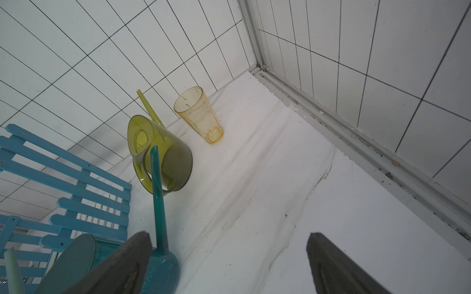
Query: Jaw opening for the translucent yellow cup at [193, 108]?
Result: 0.070 metres
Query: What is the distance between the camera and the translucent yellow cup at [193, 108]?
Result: 0.368 metres
